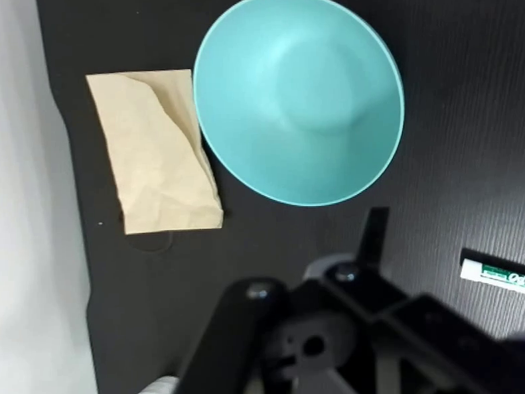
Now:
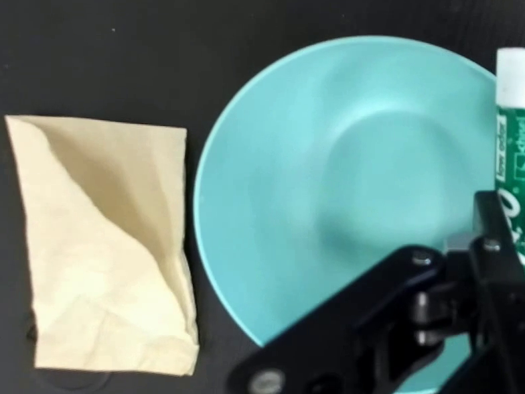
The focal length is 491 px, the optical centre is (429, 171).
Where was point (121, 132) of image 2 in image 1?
[152, 76]
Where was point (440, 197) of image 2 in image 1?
[350, 91]
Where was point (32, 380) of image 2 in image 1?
[125, 247]
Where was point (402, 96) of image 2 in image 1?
[314, 28]
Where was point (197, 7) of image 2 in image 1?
out of view
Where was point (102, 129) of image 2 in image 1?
[141, 76]
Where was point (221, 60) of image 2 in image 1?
[203, 20]
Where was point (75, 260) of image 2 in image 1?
[139, 163]
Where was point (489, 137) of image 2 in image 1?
[369, 46]
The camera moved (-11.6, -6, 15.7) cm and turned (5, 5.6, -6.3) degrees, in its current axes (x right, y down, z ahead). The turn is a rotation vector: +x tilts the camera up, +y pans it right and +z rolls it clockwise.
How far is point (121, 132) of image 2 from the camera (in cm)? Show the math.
In image 1: (152, 76)
Lens distortion: small
Corrected for the turn = (152, 76) rotated by (-5, -5.6, 6.3) degrees = (101, 82)
Disparity in y = 82 - 132 = -50 px
Pixels from centre = 82 - 171 = -89 px
Depth = (focal length * move down - pixels from centre * move ahead) / disparity = (491 * (-6) - (-89) * 15.7) / (-50) = (-2946 - (-1397.3)) / (-50) = -1548.7 / (-50) = 31.0 cm
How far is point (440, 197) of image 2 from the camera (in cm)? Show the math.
In image 1: (350, 91)
Lens distortion: small
Corrected for the turn = (350, 91) rotated by (-5, -5.6, 6.3) degrees = (308, 122)
Disparity in x = 308 - 440 = -132 px
Pixels from centre = 308 - 429 = -121 px
Depth = (focal length * move right - pixels from centre * move ahead) / disparity = (491 * (-11.6) - (-121) * 15.7) / (-132) = (-5695.6 - (-1899.7)) / (-132) = -3795.9 / (-132) = 28.8 cm
